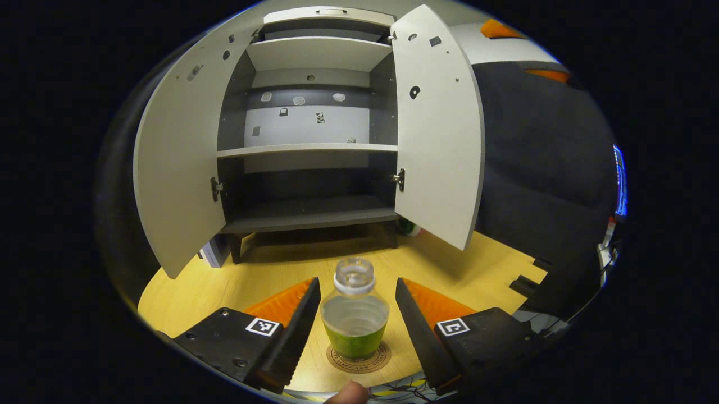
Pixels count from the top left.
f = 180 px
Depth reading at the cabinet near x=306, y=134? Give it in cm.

about 59.6 centimetres

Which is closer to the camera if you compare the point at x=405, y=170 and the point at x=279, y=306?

the point at x=279, y=306

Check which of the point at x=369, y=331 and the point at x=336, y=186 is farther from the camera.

the point at x=336, y=186

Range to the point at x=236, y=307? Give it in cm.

about 24.1 centimetres

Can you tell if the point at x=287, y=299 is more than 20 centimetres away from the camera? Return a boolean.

false

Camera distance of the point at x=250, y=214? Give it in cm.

about 46.1 centimetres

